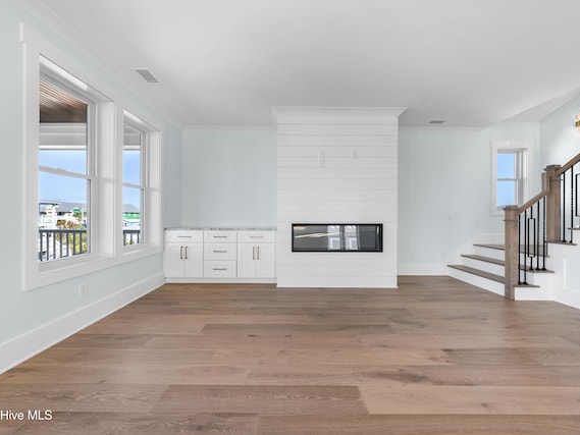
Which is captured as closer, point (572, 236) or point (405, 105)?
point (572, 236)

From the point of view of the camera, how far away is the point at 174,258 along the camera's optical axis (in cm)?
490

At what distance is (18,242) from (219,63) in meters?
2.36

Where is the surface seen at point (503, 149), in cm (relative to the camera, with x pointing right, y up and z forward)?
(384, 123, 578)

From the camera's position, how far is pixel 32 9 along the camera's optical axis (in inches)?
90.1

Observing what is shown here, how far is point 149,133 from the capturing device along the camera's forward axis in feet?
15.3

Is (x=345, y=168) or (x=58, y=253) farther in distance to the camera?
(x=345, y=168)

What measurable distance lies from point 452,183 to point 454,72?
2693 mm

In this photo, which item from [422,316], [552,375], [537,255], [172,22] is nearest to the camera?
[552,375]

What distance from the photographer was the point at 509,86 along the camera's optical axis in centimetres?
385

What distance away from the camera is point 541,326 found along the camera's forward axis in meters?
3.01

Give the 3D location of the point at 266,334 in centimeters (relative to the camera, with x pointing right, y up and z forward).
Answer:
(-21, -103, 279)

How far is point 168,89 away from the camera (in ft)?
12.8

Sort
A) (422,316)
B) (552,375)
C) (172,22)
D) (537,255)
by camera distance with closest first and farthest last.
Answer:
1. (552,375)
2. (172,22)
3. (422,316)
4. (537,255)

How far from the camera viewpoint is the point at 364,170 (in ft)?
15.6

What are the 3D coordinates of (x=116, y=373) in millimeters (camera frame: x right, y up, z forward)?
(-1131, -1018, 2056)

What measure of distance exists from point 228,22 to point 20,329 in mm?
2779

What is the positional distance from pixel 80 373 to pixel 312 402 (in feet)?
4.99

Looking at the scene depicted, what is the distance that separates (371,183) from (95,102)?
144 inches

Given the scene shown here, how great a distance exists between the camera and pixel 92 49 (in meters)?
2.92

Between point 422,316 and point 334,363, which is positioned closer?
point 334,363

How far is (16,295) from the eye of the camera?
219 centimetres

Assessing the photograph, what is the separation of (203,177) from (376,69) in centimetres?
344
